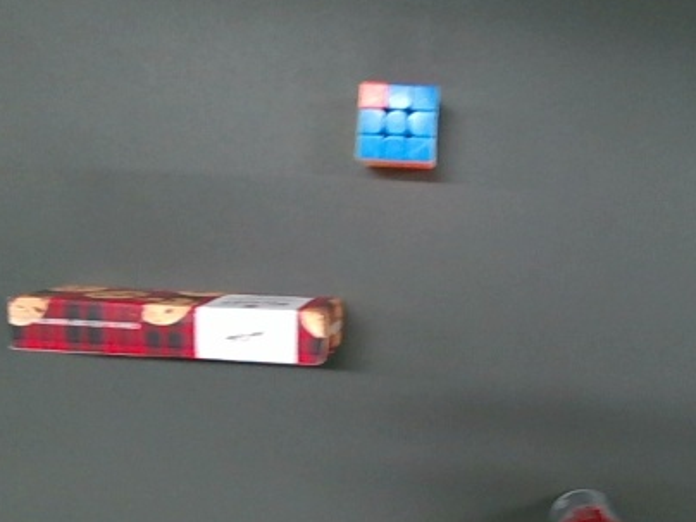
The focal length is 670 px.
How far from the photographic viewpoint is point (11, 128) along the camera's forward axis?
59.6 centimetres

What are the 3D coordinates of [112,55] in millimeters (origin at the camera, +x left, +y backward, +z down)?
(189, -581, -165)

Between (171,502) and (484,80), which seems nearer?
(484,80)

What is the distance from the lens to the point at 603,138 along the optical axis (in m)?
0.531

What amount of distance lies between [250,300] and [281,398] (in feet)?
0.326

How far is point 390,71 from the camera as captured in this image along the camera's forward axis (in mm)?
551

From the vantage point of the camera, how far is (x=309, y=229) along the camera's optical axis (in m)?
0.567

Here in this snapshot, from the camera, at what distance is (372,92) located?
49.7 cm

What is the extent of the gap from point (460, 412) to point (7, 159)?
0.437 m

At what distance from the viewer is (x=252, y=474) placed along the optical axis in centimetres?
58.4

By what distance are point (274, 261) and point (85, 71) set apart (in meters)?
0.217

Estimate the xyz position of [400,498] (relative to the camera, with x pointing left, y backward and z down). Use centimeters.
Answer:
(-4.6, -56.7, 20.8)

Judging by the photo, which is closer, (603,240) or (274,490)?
(603,240)

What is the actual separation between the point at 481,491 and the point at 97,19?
0.505 m

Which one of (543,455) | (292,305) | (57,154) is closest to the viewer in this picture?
(292,305)

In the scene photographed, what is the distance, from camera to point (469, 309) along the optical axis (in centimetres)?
55.2

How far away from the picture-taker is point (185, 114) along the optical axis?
57.5 cm

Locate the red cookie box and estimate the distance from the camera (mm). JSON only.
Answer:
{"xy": [174, 326], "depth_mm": 496}
